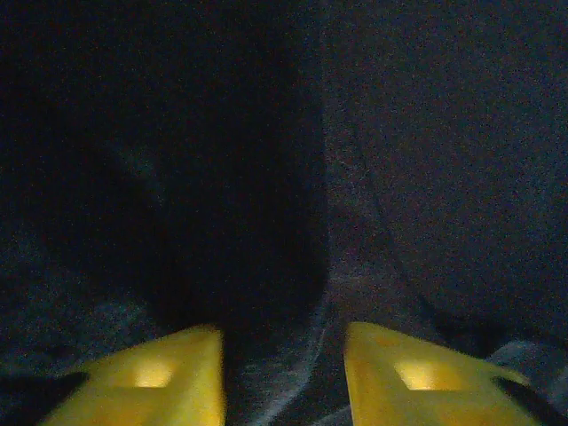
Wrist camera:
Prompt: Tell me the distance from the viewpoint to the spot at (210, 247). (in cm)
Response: 10.4 centimetres

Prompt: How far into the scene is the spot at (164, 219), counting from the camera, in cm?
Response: 9.4 centimetres

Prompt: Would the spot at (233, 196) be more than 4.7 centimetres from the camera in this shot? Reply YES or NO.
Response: YES

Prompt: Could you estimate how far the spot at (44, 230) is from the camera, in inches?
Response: 3.1 inches

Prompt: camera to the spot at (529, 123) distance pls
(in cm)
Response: 21.2 centimetres

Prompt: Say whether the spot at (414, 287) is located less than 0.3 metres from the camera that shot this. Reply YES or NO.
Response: YES

